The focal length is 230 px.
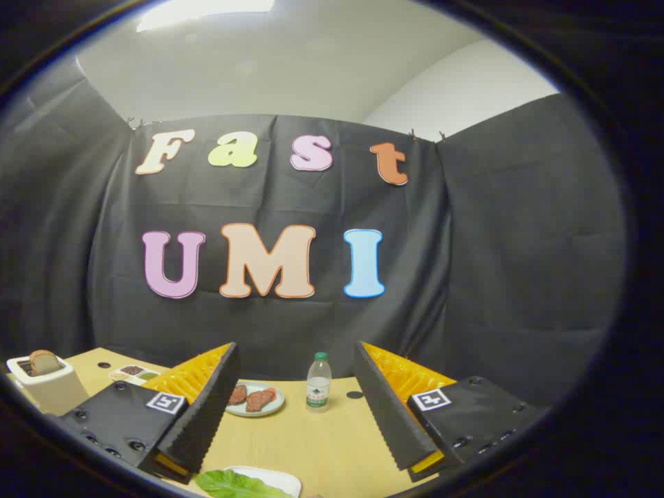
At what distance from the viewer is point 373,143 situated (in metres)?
1.09

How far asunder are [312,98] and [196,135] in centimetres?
183.9

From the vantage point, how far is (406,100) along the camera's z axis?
1641 mm

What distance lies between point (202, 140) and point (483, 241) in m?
1.46

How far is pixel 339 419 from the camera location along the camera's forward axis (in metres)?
0.43

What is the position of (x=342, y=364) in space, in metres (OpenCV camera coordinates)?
(0.057, 0.526, 0.802)

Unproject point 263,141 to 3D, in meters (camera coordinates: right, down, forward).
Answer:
(-0.307, -0.598, 0.941)

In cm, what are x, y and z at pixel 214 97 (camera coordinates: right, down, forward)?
(-121.5, -197.6, 171.7)

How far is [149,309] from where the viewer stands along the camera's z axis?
2.250 feet

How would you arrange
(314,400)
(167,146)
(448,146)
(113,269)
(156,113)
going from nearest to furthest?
(314,400), (113,269), (167,146), (448,146), (156,113)

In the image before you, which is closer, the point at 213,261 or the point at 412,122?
the point at 213,261

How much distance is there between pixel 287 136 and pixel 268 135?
0.303 ft

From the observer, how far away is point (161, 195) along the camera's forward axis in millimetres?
792

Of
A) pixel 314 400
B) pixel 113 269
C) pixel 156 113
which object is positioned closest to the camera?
pixel 314 400

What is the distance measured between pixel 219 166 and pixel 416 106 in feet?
5.72

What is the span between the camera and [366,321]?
85.8 cm

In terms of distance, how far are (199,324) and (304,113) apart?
108.09 inches

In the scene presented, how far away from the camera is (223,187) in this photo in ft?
2.81

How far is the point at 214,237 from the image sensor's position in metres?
0.81

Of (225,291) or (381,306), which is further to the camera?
(381,306)

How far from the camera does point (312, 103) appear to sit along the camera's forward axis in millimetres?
2149

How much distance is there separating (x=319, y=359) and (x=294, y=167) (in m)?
0.87

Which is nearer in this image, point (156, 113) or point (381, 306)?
point (381, 306)
